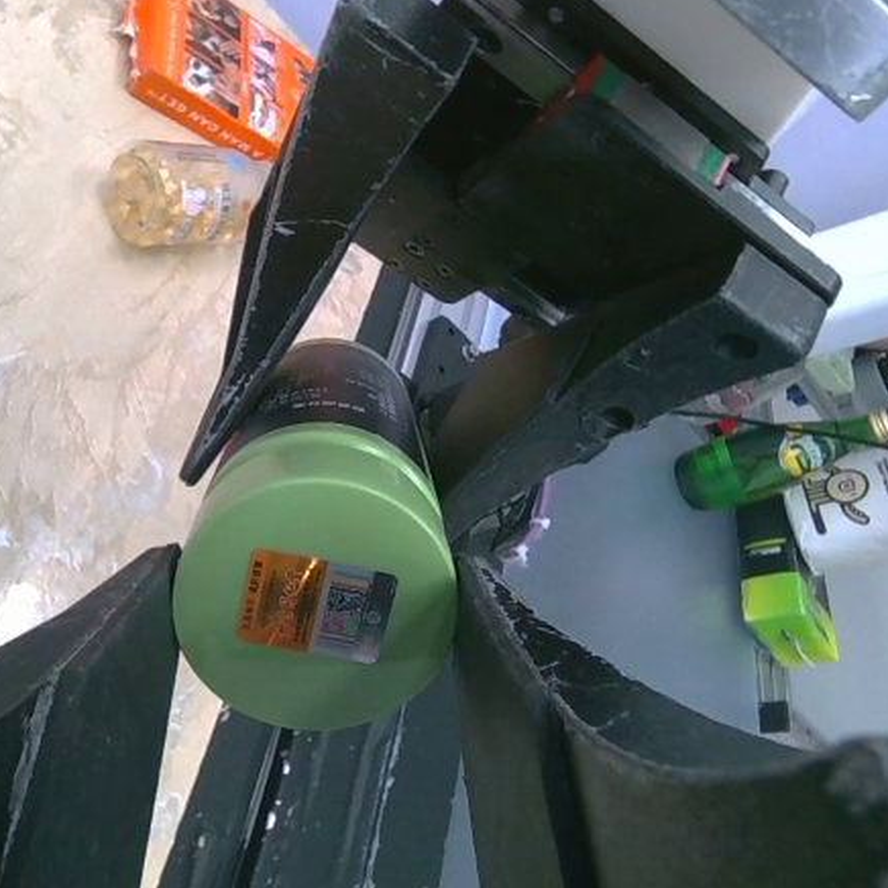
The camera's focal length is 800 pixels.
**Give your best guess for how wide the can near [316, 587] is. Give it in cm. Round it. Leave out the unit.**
4

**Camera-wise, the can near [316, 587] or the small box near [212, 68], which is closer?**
can

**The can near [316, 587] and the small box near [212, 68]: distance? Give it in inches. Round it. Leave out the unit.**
16

